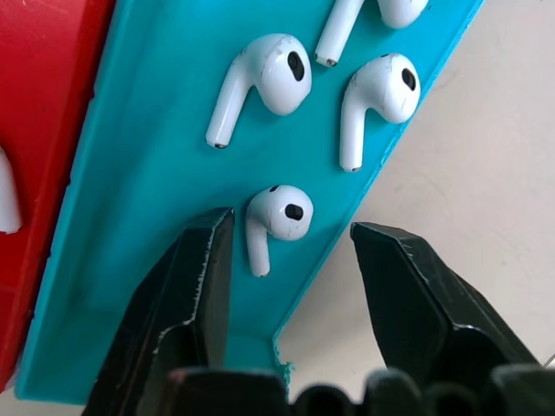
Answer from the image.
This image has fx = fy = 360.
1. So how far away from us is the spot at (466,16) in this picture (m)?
Depth: 0.093 meters.
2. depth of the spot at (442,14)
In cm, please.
It's about 9.1 centimeters away.
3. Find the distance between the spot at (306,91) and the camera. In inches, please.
About 3.3 inches.
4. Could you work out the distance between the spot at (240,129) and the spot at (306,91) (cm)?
I'd say 2.0 centimeters.
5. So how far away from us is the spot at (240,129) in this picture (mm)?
The depth is 92 millimeters.
